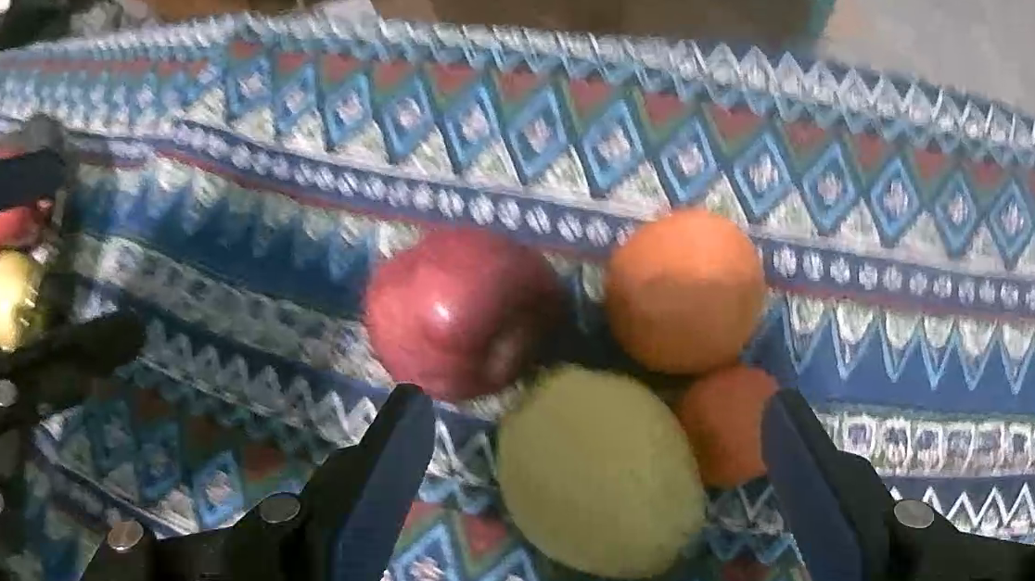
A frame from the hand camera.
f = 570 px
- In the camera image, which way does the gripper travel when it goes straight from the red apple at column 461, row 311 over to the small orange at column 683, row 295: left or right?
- Right.
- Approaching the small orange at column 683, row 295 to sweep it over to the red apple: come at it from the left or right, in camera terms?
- Right.
